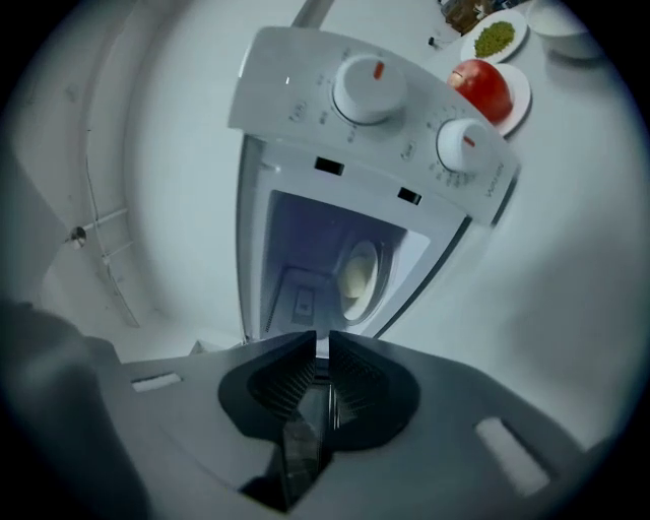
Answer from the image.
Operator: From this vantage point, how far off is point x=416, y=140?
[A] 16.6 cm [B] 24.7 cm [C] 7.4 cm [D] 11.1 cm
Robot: [C]
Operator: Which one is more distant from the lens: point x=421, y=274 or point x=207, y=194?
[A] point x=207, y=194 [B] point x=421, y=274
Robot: [A]
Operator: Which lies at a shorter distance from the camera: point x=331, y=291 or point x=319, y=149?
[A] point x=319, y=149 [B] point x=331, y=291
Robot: [A]
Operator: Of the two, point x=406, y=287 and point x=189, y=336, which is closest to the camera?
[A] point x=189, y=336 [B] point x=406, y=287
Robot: [B]
